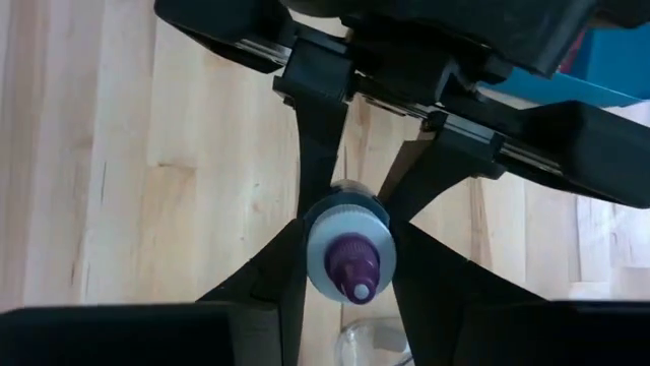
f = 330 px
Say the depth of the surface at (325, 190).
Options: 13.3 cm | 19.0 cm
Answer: 13.3 cm
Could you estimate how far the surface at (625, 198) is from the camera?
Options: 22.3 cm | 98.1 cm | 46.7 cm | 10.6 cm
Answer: 10.6 cm
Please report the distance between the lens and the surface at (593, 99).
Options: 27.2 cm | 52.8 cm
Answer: 27.2 cm
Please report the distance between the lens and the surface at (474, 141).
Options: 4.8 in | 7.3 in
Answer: 4.8 in
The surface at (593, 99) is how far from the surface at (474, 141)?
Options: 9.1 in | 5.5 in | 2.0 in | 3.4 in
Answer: 9.1 in
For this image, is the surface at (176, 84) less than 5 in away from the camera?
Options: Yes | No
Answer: No
